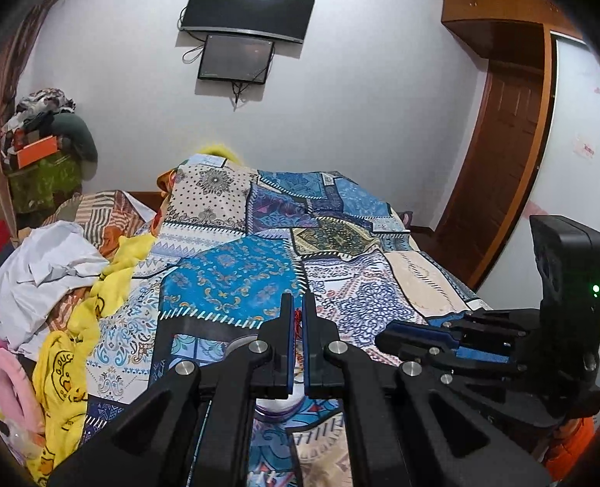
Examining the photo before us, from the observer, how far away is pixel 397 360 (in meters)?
0.245

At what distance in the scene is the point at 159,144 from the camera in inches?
47.08

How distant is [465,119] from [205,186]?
230.3 centimetres

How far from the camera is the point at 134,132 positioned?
1.090m

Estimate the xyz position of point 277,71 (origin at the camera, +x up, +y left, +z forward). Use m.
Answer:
(1.029, 0.134, 1.145)

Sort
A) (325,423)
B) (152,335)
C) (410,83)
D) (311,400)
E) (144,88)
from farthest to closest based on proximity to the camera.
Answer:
1. (410,83)
2. (144,88)
3. (152,335)
4. (311,400)
5. (325,423)

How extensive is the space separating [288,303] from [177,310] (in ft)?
0.759

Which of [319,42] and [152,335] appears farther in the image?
[319,42]

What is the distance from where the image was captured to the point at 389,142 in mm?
1596

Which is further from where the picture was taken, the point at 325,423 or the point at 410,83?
the point at 410,83

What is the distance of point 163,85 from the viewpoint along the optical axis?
0.994 meters

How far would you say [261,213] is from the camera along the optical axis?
2.238 ft

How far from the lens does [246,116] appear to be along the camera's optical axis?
4.162 feet

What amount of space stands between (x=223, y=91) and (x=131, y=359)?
1410mm

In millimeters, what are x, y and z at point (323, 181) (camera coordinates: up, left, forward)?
(243, -94, 909)

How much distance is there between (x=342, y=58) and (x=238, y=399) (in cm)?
168.3

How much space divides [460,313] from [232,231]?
53.9 cm

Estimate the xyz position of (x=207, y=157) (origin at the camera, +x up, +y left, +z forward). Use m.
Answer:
(0.288, 0.312, 0.720)

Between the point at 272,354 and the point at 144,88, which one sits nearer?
the point at 272,354

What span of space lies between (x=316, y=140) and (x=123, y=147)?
129.0cm

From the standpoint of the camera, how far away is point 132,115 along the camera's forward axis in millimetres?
1026

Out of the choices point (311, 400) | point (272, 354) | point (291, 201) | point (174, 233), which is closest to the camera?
point (272, 354)

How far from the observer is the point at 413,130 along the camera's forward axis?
1.572 meters
